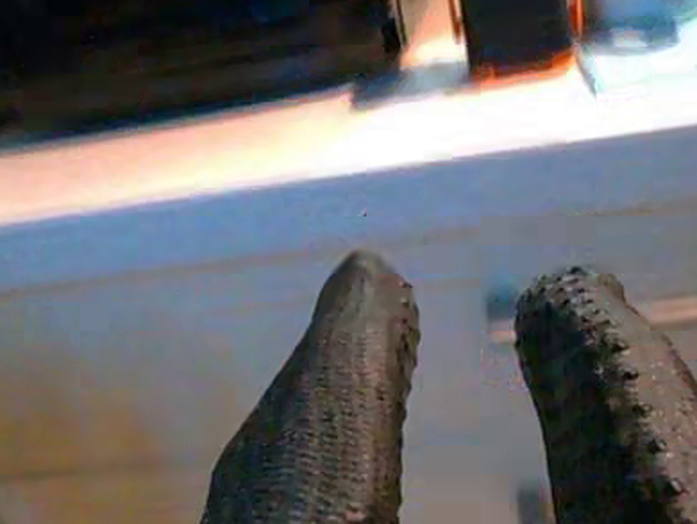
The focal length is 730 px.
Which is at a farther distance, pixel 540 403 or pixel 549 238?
pixel 549 238

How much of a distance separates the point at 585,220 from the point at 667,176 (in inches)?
1.50

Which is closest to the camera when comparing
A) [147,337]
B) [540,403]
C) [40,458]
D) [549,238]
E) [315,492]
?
[315,492]

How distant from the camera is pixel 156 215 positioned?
1.101 feet

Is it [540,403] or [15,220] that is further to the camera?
[15,220]

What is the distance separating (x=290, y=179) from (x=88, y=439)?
0.679 feet

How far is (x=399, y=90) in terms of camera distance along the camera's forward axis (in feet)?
1.299

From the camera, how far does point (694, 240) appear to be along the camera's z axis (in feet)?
0.975

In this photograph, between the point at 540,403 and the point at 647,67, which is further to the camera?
the point at 647,67

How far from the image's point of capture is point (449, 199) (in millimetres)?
306

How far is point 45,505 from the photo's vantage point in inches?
18.03

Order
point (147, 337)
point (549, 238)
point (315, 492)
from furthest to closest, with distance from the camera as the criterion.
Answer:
point (147, 337) > point (549, 238) > point (315, 492)

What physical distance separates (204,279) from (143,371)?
7.2cm

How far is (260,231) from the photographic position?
330 mm

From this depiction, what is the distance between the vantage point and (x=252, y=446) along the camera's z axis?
67 millimetres

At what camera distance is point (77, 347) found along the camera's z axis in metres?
0.387

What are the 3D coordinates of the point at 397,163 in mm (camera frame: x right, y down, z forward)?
(21, -42, 306)

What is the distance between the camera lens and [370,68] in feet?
1.424

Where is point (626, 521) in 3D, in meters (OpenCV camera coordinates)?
(0.025, 0.023, 0.063)

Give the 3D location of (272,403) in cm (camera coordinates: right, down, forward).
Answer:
(-0.7, 1.3, 7.1)

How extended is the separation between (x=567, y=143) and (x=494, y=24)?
10.7 cm

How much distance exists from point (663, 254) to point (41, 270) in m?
0.287

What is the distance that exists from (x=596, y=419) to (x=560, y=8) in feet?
1.075
